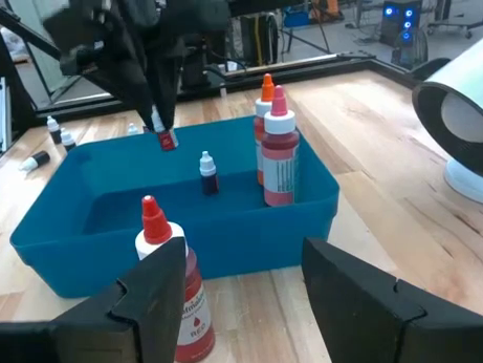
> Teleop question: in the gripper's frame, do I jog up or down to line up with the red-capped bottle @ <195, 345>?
down
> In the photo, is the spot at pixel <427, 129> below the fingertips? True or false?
false
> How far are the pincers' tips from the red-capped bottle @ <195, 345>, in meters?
0.135 m
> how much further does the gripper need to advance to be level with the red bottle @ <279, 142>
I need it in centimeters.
20.8 cm
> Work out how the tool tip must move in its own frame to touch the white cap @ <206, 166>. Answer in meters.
0.014 m left, then 0.051 m down, then 0.263 m forward
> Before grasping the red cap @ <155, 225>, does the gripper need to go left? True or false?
true
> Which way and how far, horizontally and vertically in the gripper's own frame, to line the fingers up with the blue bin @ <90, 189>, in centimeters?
15.6 cm left, then 8.9 cm down
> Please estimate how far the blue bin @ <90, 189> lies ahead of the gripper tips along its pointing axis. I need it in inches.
11.6 in
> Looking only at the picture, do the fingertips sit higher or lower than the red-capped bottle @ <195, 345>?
higher
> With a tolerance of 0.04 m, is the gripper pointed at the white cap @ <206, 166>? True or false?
false
